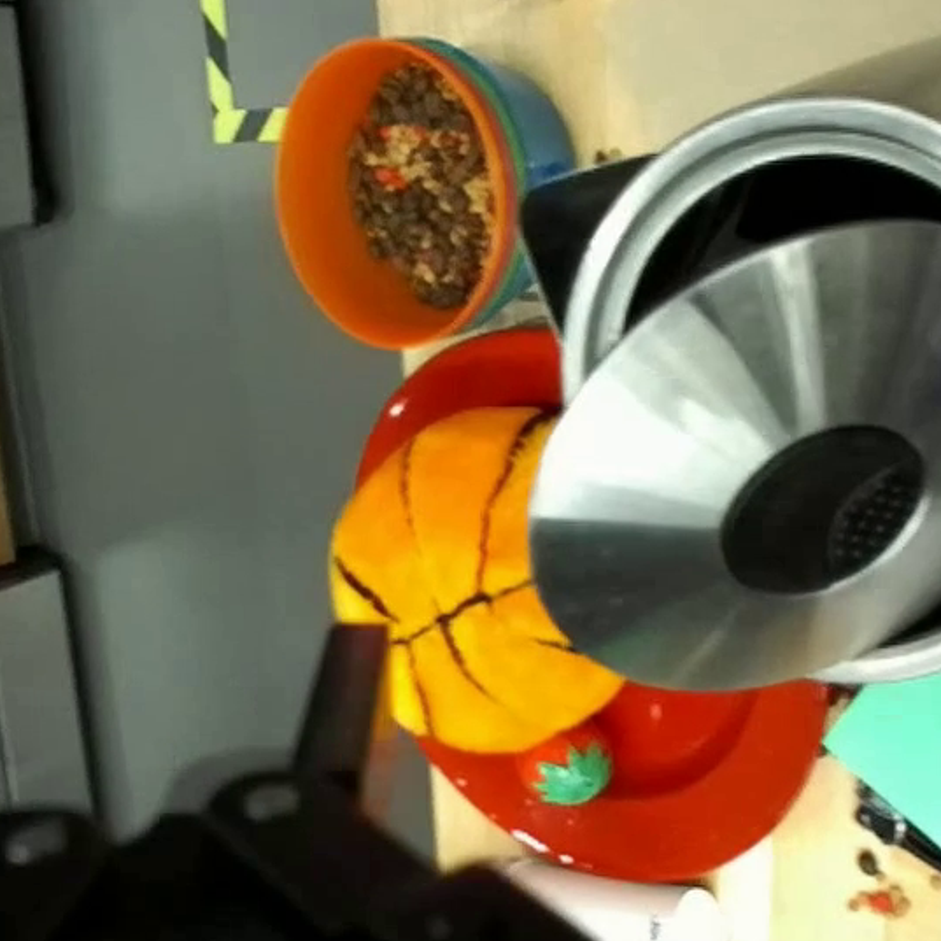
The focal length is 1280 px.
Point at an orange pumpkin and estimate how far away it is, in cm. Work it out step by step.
Position in the image: (498, 684)
Opposite edges: (424, 430), (505, 751)
Span in the image = sqrt((505 - 424)^2 + (751 - 430)^2) = 331 px
Actual span: about 13.6 cm
Distance from the camera = focal length * actual span / span in the image = 1280 * 13.6 / 331 = 52.6 cm
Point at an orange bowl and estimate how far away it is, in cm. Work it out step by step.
Position in the image: (349, 281)
Opposite edges: (396, 39), (396, 347)
Span in the image = 347 - 39 = 308 px
Actual span: about 12.0 cm
Distance from the camera = focal length * actual span / span in the image = 1280 * 12.0 / 308 = 49.9 cm
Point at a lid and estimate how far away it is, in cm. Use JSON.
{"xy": [810, 442], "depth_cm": 21.1}
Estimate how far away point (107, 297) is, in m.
2.42
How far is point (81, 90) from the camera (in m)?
2.28
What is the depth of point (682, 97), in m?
0.48
